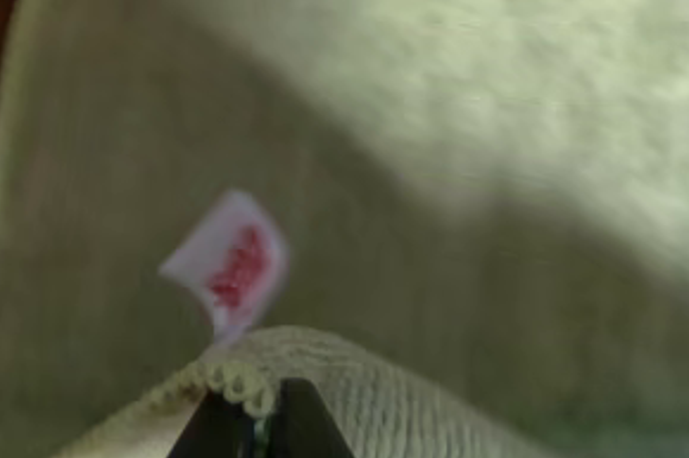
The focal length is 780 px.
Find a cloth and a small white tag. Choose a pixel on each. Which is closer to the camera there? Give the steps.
Cloth: pixel (566, 129), depth ≈ 22.4 cm
Small white tag: pixel (229, 262), depth ≈ 18.0 cm
Compare the depths: 18.0 < 22.4
Closer to the camera: small white tag
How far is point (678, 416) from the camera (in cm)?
24.1
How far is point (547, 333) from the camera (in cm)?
22.1
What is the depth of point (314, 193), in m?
0.191
